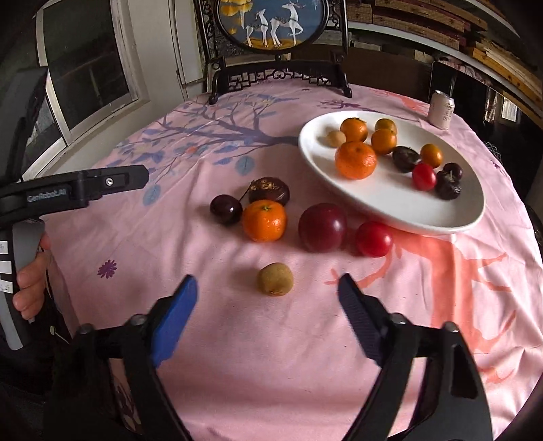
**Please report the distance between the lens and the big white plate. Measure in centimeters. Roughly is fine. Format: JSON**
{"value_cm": 20}

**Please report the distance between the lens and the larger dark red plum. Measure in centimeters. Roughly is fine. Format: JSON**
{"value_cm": 15}

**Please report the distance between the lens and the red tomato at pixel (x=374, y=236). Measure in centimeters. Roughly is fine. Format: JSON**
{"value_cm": 15}

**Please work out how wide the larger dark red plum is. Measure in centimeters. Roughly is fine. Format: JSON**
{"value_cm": 4}

